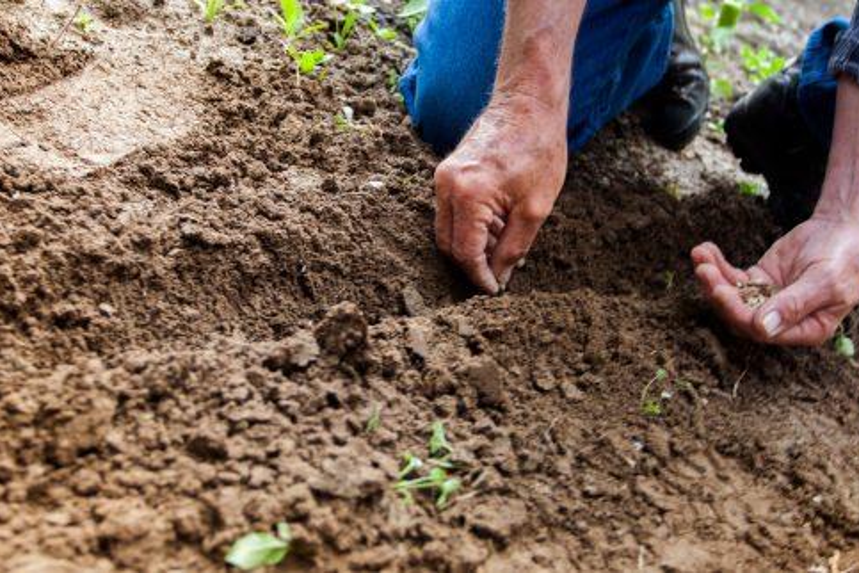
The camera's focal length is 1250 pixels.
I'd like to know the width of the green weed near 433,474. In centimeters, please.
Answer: 5.0 cm
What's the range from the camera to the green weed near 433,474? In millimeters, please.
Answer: 732 mm
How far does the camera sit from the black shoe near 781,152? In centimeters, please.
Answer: 114.2 cm
